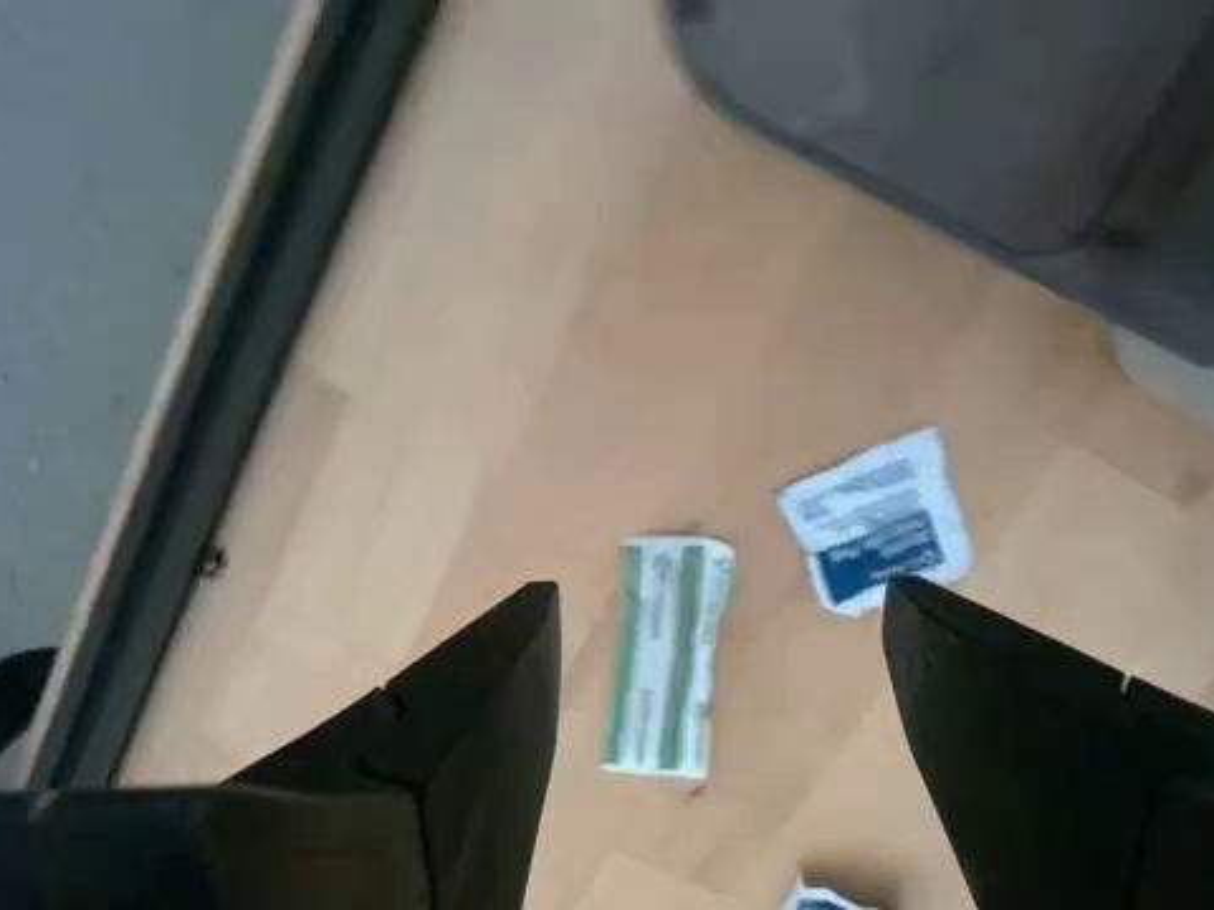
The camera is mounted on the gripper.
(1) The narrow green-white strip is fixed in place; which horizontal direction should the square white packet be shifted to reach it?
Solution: left
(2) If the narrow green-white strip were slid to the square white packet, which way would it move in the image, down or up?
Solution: up
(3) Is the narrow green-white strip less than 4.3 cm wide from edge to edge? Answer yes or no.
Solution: yes
